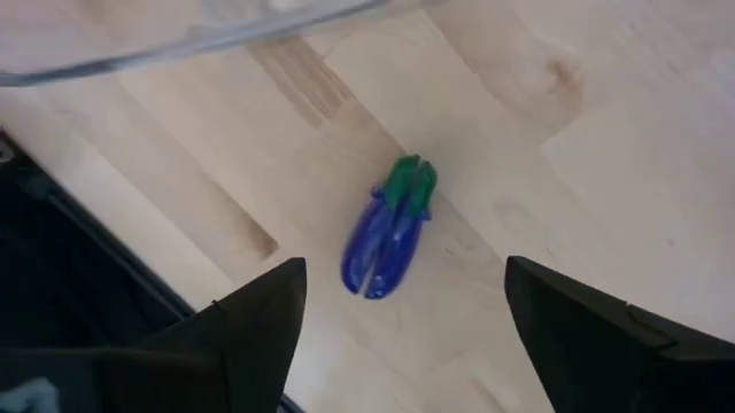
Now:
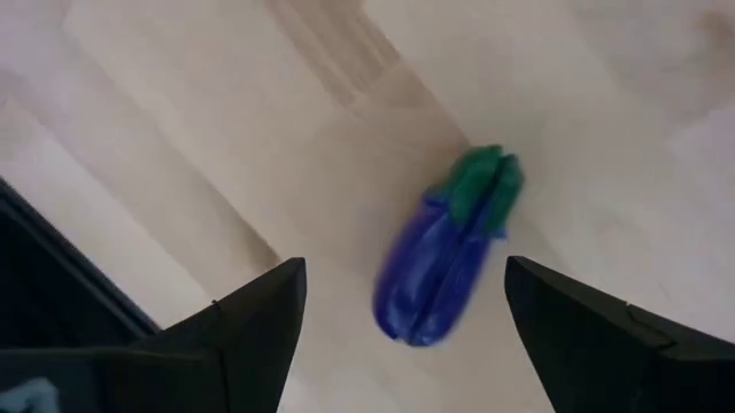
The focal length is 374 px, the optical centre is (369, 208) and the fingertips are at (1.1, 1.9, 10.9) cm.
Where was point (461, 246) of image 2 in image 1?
[396, 226]
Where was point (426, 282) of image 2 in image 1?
[375, 253]
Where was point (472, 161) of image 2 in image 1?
[400, 166]
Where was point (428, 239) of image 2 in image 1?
[376, 222]
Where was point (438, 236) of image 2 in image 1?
[382, 220]
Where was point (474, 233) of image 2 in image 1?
[404, 216]
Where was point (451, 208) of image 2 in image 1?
[387, 199]
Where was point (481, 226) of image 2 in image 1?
[408, 211]
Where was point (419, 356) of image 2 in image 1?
[375, 306]
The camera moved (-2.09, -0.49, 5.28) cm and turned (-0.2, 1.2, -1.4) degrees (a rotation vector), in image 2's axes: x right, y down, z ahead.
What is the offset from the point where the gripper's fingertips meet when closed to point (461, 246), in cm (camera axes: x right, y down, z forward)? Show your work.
In image 1: (396, 226)
Lens distortion: small
With the camera's turn undone = (396, 226) rotated by (0.2, -1.2, 1.4) degrees = (388, 225)
Parallax in x = 388 − 461 = -73 px
Pixels from centre = 388 − 369 = 19 px
Depth = (focal length × move right − pixels from centre × move ahead) ÷ parallax = (374 × (-2.09) − 19 × 5.28) ÷ (-73) = (-781.66 − 100.32) ÷ (-73) = -881.98 ÷ (-73) = 12.1 cm
Right of the camera = (x − centre x) × depth ÷ focal length = (461 − 369) × 12.1 ÷ 374 = 3.0 cm
Down from the camera = (y − centre y) × depth ÷ focal length = (246 − 208) × 12.1 ÷ 374 = 1.2 cm
From the fingertips = (right, down, depth) − fingertips = (3.0, 1.2, 12.1) − (1.1, 1.9, 10.9) = (1.9, -0.7, 1.2) cm
Between the fingers? maybe
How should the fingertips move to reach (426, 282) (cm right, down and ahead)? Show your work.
In image 1: (375, 253)
Lens distortion: small
With the camera's turn undone = (375, 253) rotated by (0.2, -1.2, 1.4) degrees = (366, 252)
Parallax in x = 366 − 426 = -60 px
Pixels from centre = 366 − 369 = -3 px
Depth = (focal length × move right − pixels from centre × move ahead) ÷ parallax = (374 × (-2.09) − (-3) × 5.28) ÷ (-60) = (-781.66 − (-15.84)) ÷ (-60) = -765.82 ÷ (-60) = 12.8 cm
Right of the camera = (x − centre x) × depth ÷ focal length = (426 − 369) × 12.8 ÷ 374 = 2.0 cm
Down from the camera = (y − centre y) × depth ÷ focal length = (282 − 208) × 12.8 ÷ 374 = 2.5 cm
From the fingertips = (right, down, depth) − fingertips = (2.0, 2.5, 12.8) − (1.1, 1.9, 10.9) = (0.9, 0.6, 1.9) cm
Between the fingers? no
